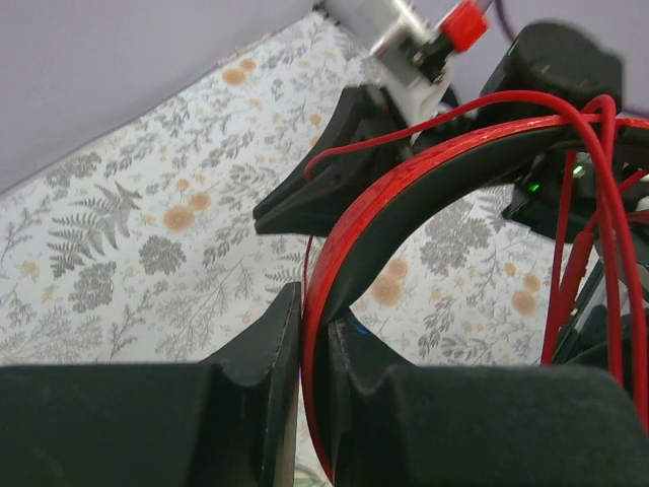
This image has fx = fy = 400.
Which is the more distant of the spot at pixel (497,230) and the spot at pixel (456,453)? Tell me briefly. Farther: the spot at pixel (497,230)
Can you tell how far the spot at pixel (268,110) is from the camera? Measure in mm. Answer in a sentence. It's about 678 mm away.
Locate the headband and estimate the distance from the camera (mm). (406,193), 108 mm
